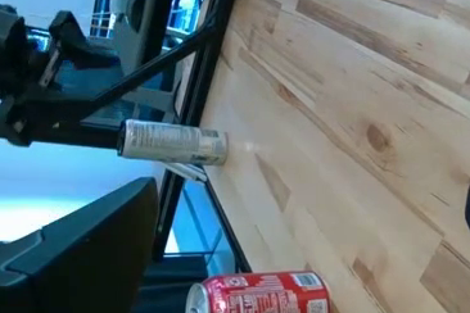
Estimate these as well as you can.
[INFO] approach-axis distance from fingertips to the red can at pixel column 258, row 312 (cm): 17.6
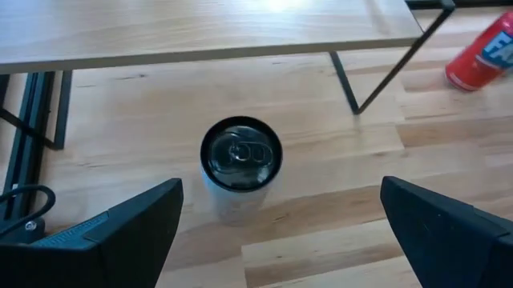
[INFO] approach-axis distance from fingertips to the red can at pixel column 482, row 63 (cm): 29.7
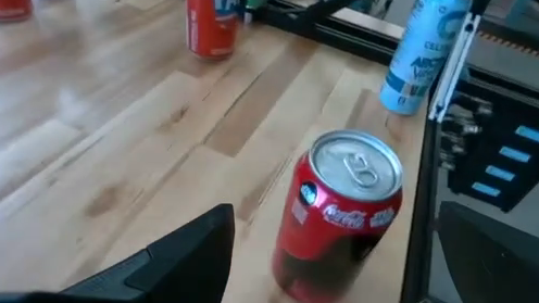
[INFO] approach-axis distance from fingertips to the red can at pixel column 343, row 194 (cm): 6.6
